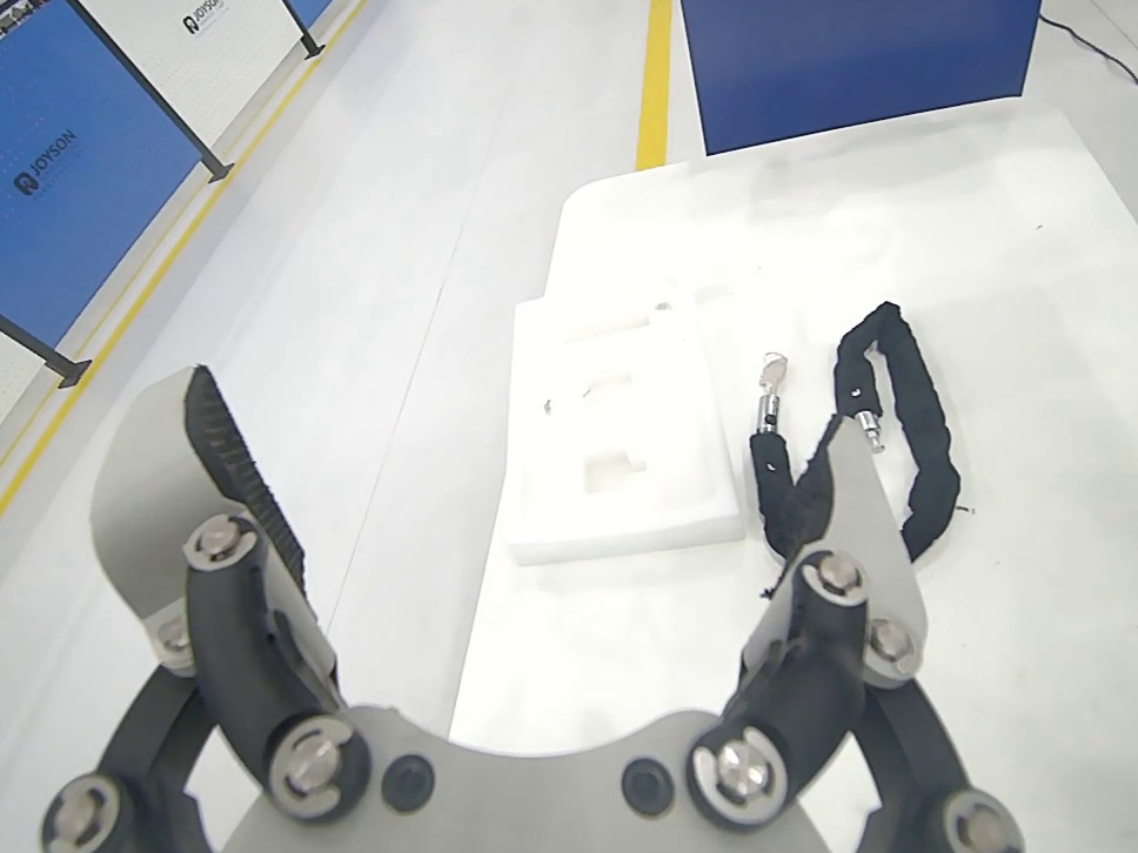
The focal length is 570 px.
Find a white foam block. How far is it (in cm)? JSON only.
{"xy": [620, 430], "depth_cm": 52.5}
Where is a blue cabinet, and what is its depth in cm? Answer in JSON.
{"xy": [857, 7], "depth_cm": 64.9}
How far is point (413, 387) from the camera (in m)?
1.65
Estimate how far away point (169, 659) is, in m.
0.07
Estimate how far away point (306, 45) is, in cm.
401.0
